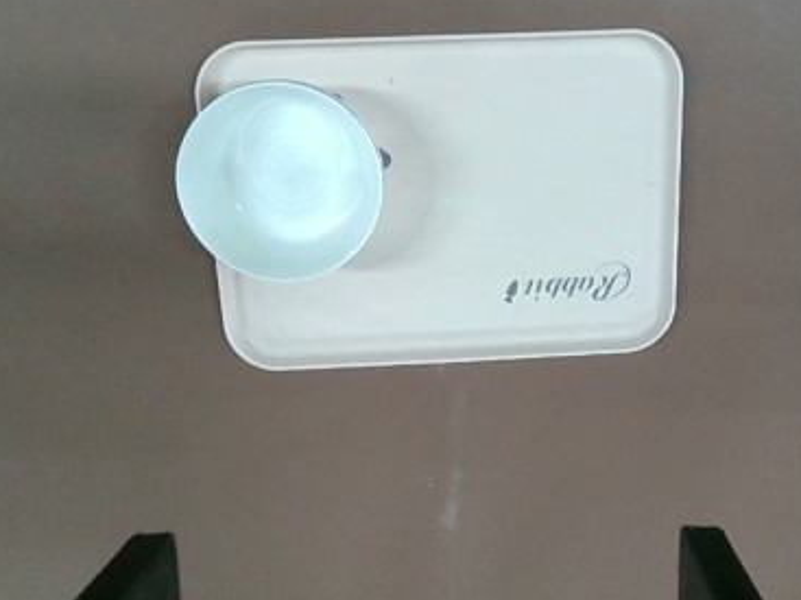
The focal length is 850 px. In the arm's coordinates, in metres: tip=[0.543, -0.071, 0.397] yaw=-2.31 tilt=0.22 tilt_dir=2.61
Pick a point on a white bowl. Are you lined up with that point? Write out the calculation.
White bowl: at (278, 171)
Where the gripper would land: (441, 139)
Gap right in the picture: about -0.103 m
Gap up in the picture: about -0.014 m
Picture right, in the arm's axes = (cos(yaw), sin(yaw)) = (cos(-2.31), sin(-2.31)) = (-0.674, -0.739)
Picture up, in the arm's axes = (-sin(yaw), cos(yaw)) = (0.739, -0.674)
Move = gap right * picture right + gap up * picture up = -0.103 * (-0.674, -0.739) + (-0.014) * (0.739, -0.674) = (0.059, 0.086) m
Goal = tip + move = (0.543, -0.071) + (0.059, 0.086) = (0.602, 0.015) m
Length of the move = sqrt(0.059^2 + 0.086^2) = 0.104 m
Lined up (within 0.02 m)? 0.104 >= 0.02, so no
